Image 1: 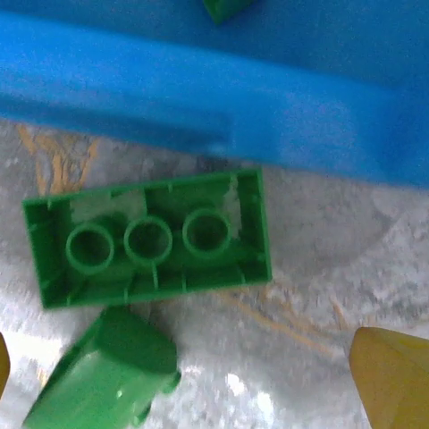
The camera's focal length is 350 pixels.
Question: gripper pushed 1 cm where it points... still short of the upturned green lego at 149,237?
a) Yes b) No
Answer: a

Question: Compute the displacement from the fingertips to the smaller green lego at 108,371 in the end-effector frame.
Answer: 1.9 cm left, 0.5 cm down and 0.3 cm back

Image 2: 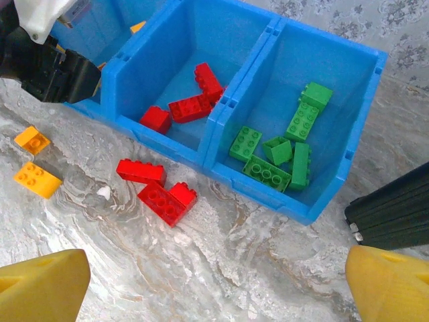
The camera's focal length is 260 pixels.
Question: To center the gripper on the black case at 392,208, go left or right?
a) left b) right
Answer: b

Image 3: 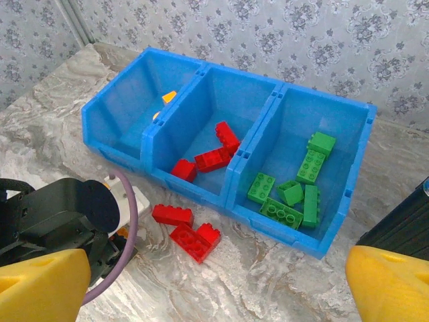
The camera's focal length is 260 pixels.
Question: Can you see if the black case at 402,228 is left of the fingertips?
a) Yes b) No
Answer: b

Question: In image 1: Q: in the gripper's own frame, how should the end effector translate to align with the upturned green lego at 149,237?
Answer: 0.9 cm left and 2.0 cm up

